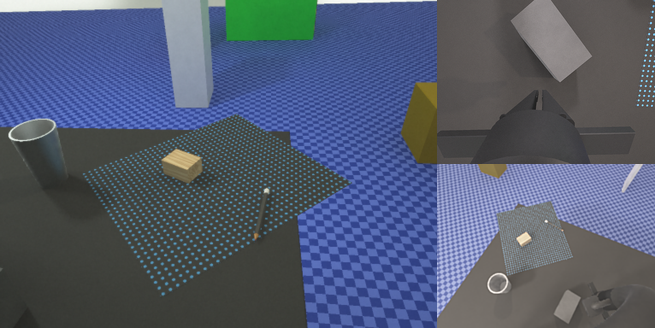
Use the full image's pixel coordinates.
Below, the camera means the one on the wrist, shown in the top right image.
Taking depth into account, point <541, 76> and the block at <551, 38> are 9.5 cm apart.
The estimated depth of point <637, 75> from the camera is 23.7 cm.
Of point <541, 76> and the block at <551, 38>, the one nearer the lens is the block at <551, 38>.
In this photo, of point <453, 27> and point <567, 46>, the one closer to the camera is point <567, 46>.
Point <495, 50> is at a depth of 22.1 cm.
